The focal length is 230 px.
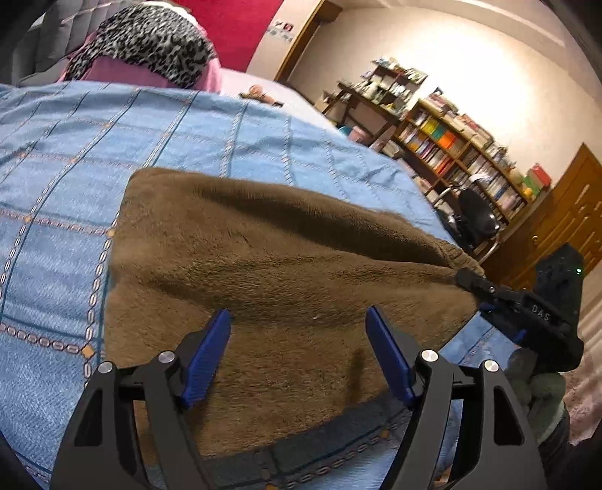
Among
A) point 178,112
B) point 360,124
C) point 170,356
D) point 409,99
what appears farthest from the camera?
point 360,124

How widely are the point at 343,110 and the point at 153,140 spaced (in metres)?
3.562

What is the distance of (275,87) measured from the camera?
1928 mm

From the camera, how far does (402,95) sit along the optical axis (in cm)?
228.8

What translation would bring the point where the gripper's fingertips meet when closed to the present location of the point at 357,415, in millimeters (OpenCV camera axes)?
(59, 130, 50)

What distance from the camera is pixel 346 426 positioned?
169 mm

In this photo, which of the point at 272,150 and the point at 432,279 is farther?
the point at 272,150

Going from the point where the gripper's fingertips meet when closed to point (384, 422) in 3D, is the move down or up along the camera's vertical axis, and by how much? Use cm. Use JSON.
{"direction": "down", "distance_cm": 15.0}

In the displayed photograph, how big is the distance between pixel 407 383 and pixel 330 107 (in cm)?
371.2

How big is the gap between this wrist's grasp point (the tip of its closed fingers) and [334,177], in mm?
475

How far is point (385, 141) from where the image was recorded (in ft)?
7.907

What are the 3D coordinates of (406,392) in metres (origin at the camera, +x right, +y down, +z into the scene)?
(0.036, 0.048, 0.060)

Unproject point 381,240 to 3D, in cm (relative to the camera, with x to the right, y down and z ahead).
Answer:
(7.0, -0.7, 18.6)

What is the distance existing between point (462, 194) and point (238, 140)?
1.798 metres

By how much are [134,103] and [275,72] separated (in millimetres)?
3624

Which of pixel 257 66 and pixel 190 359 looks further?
pixel 257 66

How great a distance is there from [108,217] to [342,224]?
252 mm

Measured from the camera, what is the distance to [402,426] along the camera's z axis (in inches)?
7.22

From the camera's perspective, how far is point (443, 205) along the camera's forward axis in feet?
6.116

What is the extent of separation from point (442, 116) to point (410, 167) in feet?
2.355

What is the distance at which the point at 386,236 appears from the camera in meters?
0.186

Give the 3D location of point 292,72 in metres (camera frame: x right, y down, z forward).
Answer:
(-0.144, -4.482, 4.674)

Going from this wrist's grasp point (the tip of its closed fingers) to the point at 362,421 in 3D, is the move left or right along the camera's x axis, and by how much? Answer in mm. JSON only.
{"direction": "right", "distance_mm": 64}

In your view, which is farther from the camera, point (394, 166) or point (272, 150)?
point (394, 166)

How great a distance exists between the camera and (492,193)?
58.53 inches

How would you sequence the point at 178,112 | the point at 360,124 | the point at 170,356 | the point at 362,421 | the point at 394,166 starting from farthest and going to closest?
the point at 360,124 → the point at 394,166 → the point at 178,112 → the point at 362,421 → the point at 170,356

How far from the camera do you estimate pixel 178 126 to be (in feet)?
1.241
